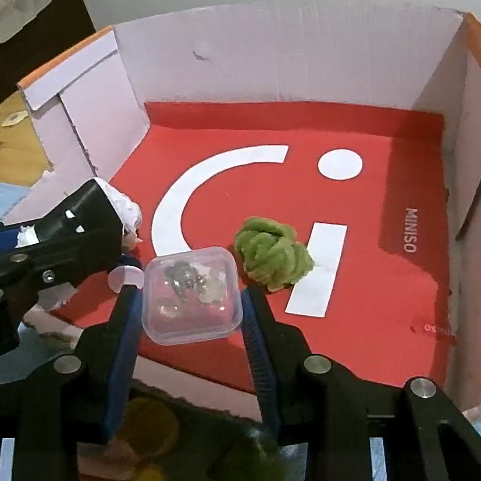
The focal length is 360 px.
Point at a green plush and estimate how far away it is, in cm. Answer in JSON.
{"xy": [267, 246], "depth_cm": 17.5}
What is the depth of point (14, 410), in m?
0.06
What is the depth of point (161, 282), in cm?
12.1
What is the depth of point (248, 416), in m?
0.10
